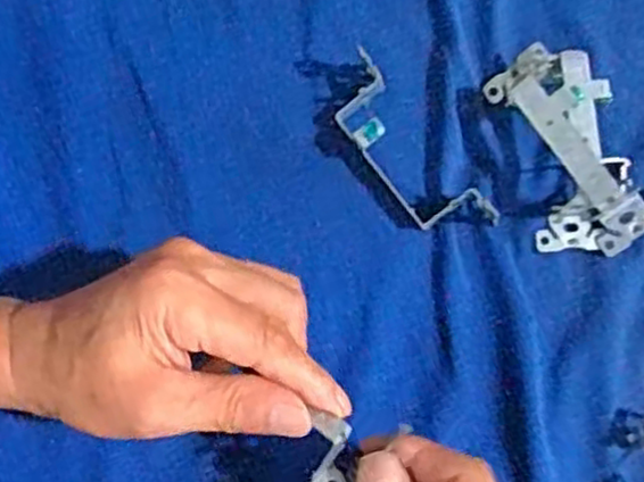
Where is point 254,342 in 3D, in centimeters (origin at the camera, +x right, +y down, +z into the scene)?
(-2.6, 3.9, 29.0)

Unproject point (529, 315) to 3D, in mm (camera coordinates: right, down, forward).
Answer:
(96, 37, 389)

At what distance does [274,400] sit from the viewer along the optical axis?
297 millimetres

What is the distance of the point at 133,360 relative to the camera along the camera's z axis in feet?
0.930

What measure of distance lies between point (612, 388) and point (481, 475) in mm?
114

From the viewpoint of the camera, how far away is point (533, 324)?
0.388 m

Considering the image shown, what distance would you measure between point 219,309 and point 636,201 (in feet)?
0.709

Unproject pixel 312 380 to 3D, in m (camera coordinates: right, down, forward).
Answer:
(-0.004, 0.054, 0.301)

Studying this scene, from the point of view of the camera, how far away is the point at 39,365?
0.297m

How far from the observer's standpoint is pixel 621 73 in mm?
437

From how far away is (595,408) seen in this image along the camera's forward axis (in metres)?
0.377

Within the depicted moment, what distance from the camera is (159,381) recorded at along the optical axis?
286 mm

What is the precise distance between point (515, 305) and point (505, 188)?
0.059 meters

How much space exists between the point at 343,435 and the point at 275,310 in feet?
0.182

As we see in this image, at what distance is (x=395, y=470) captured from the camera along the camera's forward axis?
30.9 cm

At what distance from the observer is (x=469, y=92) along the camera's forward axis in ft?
1.391
